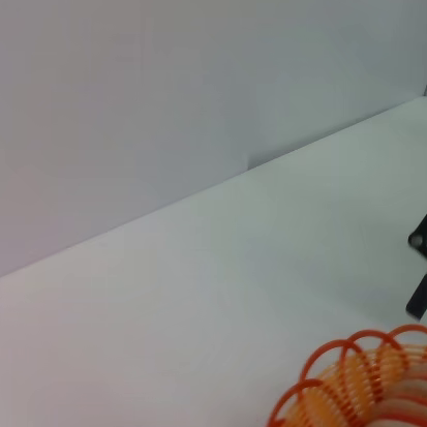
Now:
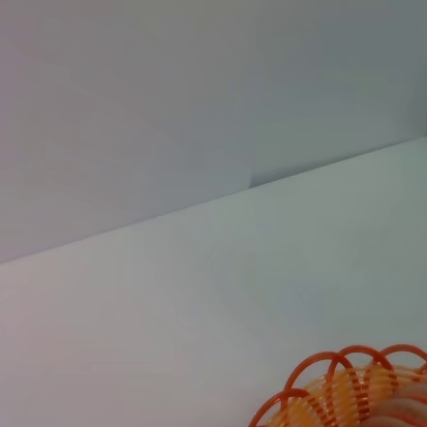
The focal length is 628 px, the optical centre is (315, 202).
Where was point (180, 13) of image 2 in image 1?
[163, 6]
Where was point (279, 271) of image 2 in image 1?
[285, 253]
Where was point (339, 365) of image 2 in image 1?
[350, 351]
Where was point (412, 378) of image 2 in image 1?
[421, 356]
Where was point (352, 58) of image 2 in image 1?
[340, 27]
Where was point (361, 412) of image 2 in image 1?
[375, 392]
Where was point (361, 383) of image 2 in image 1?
[372, 365]
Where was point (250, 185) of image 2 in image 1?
[248, 167]
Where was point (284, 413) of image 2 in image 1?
[301, 403]
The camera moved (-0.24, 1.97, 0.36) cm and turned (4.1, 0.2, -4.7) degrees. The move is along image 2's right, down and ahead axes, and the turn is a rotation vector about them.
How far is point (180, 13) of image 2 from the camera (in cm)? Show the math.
Match in image 1: (163, 6)
Lens distortion: small
Without the rotation = (163, 6) rotated by (-4.1, -0.2, 4.7) degrees = (178, 43)
Disparity in y = 43 - 13 = 30 px
Pixels from centre = 43 - 202 = -159 px
Depth = (focal length * move down - pixels from centre * move ahead) / disparity = (628 * 1.97 - (-159) * 0.36) / 30 = (1237.16 - (-57.24)) / 30 = 1294.4 / 30 = 43.1 cm
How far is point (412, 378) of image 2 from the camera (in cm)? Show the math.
Match in image 1: (421, 356)
Lens distortion: small
Without the rotation = (421, 356) rotated by (-4.1, -0.2, 4.7) degrees = (406, 413)
Disparity in y = 413 - 378 = 35 px
Pixels from centre = 413 - 202 = 211 px
Depth = (focal length * move down - pixels from centre * move ahead) / disparity = (628 * 1.97 - 211 * 0.36) / 35 = (1237.16 - 75.96) / 35 = 1161.2 / 35 = 33.2 cm
